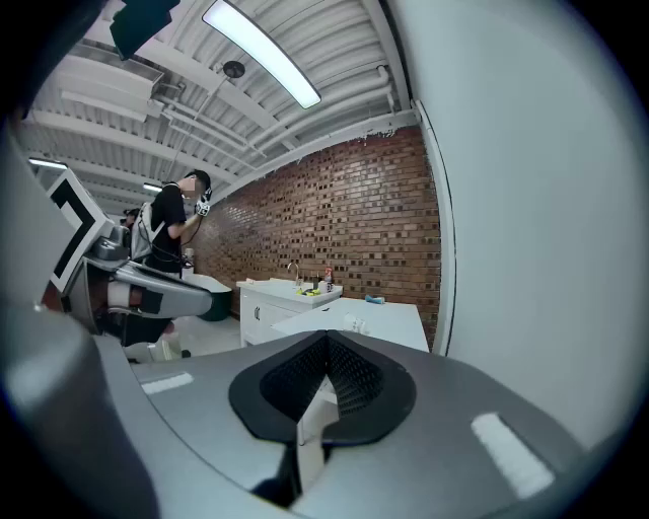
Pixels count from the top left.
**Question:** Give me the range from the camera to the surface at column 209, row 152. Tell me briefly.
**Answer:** Looks like 2.10 meters.

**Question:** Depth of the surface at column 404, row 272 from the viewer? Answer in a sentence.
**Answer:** The surface at column 404, row 272 sits about 1.17 meters away.

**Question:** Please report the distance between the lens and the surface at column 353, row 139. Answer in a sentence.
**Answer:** The surface at column 353, row 139 sits about 1.52 meters away.

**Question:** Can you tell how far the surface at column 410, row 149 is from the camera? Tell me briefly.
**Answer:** 1.19 meters, roughly.

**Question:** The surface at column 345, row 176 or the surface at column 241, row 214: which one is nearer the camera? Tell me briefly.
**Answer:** The surface at column 345, row 176, it seems.

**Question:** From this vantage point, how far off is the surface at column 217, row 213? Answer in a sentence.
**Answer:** The depth is 3.11 meters.

